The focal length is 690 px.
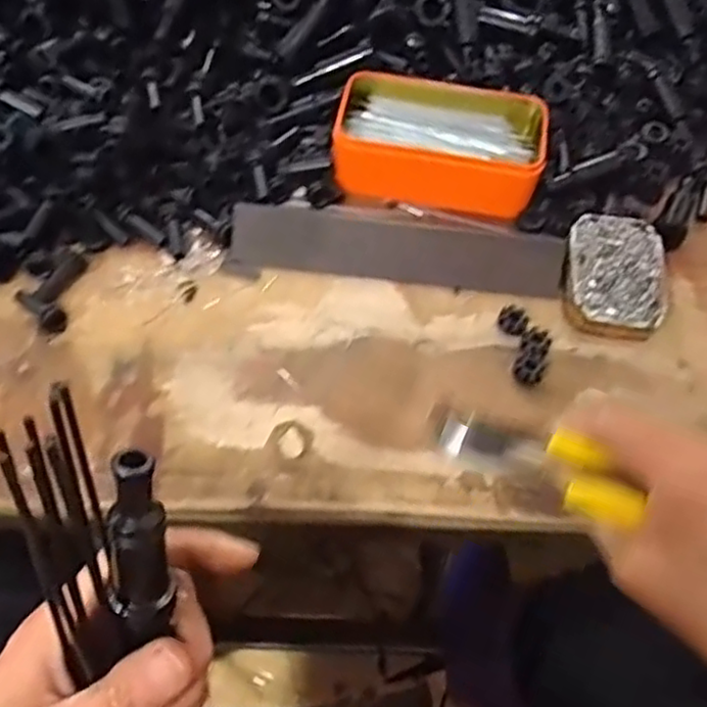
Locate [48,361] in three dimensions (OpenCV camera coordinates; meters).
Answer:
(-0.185, 0.005, 0.420)

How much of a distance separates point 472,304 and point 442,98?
166mm

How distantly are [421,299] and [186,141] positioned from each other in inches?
8.09

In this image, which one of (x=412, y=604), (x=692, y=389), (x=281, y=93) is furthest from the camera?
(x=412, y=604)

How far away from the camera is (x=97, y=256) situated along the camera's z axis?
1.507 feet

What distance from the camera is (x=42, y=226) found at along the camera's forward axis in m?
0.445

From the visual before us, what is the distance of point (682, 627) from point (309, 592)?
31.56 inches

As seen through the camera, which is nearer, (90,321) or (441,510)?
(441,510)

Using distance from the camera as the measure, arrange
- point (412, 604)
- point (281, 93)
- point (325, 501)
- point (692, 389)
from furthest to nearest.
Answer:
point (412, 604), point (281, 93), point (692, 389), point (325, 501)

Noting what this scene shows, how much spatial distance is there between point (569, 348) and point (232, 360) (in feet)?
0.704

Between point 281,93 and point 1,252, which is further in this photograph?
point 281,93

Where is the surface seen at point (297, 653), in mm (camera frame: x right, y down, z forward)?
(-80, 432, 998)

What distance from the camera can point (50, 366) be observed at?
41.8cm

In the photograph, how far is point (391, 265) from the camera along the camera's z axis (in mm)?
474

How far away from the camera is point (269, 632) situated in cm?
100.3

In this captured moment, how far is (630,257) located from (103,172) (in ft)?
1.153

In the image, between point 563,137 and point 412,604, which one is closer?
point 563,137

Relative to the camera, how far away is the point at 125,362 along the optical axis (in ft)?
1.382

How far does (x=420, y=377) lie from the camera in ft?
1.400

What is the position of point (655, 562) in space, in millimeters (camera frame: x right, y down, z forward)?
(124, 86, 286)

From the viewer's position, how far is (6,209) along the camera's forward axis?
0.437 metres

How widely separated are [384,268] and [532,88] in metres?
0.185

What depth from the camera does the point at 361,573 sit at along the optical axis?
3.379 feet
